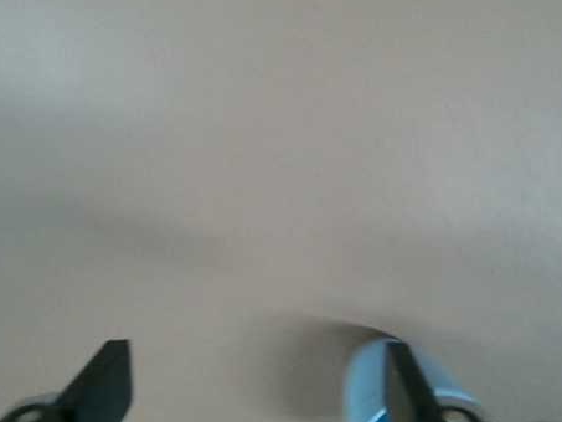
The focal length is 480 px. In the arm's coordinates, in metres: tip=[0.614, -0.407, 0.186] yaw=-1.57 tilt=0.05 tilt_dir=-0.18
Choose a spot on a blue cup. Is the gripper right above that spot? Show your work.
Blue cup: pixel (364, 417)
Where the gripper would land: (270, 272)
Error right in the picture ≈ 0.050 m
Error up in the picture ≈ -0.058 m
Picture right, in the arm's axes = (cos(yaw), sin(yaw)) = (cos(-1.57), sin(-1.57)) = (0.001, -1.000)
Picture up, in the arm's axes = (-sin(yaw), cos(yaw)) = (1.000, 0.001)
Move = error right * picture right + error up * picture up = 0.050 * (0.001, -1.000) + (-0.058) * (1.000, 0.001) = (-0.058, -0.050) m
Goal = tip + move = (0.614, -0.407) + (-0.058, -0.050) = (0.556, -0.457) m
Length of the move = sqrt((-0.058)^2 + (-0.050)^2) = 0.077 m
Lined up (within 0.02 m)? 0.077 >= 0.02, so no
